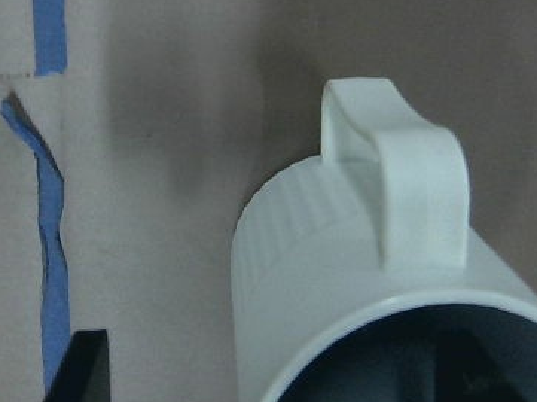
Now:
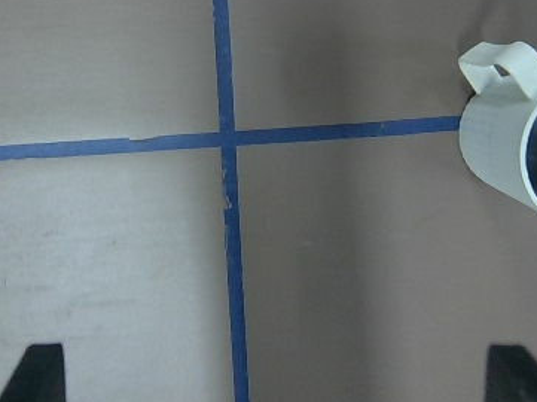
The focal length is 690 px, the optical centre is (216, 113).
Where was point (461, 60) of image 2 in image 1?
out of view
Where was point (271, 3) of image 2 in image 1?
out of view
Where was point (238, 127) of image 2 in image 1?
out of view
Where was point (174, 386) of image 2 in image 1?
out of view
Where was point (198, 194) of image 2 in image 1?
out of view
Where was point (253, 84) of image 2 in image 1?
out of view
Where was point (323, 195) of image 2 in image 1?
out of view
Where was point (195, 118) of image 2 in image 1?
out of view
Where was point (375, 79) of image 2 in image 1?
out of view
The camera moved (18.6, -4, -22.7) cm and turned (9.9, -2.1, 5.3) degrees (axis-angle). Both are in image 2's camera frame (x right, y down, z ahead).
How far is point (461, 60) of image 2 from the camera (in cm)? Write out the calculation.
Same point in image 1: out of view, so can't triangulate
Estimated depth ≈ 43.1 cm
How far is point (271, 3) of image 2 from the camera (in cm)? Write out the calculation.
Same point in image 1: out of view, so can't triangulate
Estimated depth ≈ 44.1 cm
